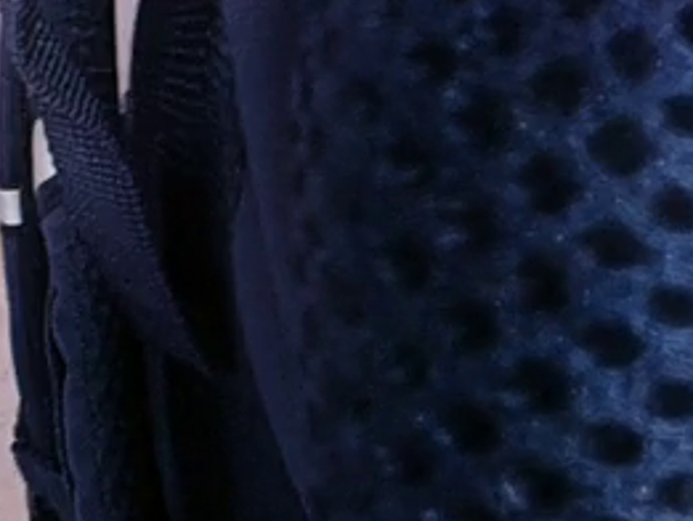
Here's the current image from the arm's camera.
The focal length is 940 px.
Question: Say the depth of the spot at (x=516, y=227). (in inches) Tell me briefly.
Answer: The camera sees the spot at (x=516, y=227) at a depth of 1.9 inches.

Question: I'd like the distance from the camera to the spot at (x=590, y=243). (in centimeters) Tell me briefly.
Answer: Looking through the camera, the spot at (x=590, y=243) is about 4.8 centimeters away.

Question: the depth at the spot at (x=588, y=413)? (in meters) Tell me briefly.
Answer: In this image, the depth of the spot at (x=588, y=413) is roughly 0.049 meters.

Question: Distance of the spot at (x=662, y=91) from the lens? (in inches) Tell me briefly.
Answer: The distance between the lens and the spot at (x=662, y=91) is 1.8 inches.

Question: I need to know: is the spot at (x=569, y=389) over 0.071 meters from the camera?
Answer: No

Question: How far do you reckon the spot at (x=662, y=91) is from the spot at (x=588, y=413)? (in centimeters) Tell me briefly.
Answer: The spot at (x=588, y=413) lies at a distance from the spot at (x=662, y=91) of about 1.8 centimeters.

